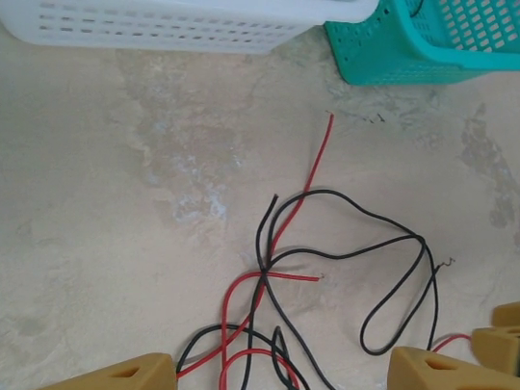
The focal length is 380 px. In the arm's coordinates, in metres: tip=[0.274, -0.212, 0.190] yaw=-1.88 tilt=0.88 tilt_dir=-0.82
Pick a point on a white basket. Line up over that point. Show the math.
White basket: pixel (224, 26)
Going straight down, the gripper lands at: (140, 347)
Offset right in the picture ≈ 0.020 m
Offset up in the picture ≈ 0.206 m
Picture right, in the arm's axes = (cos(yaw), sin(yaw)) = (cos(-1.88), sin(-1.88)) = (-0.304, -0.953)
Picture up, in the arm's axes = (-sin(yaw), cos(yaw)) = (0.953, -0.304)
Move = offset right · picture right + offset up · picture up = 0.020 · (-0.304, -0.953) + 0.206 · (0.953, -0.304) = (0.190, -0.082) m
Target = tip + move = (0.274, -0.212) + (0.190, -0.082) = (0.464, -0.294) m
Length of the move = √(0.190² + (-0.082)²) = 0.207 m
Lined up to begin with (within 0.02 m)? 0.207 ≥ 0.02, so no
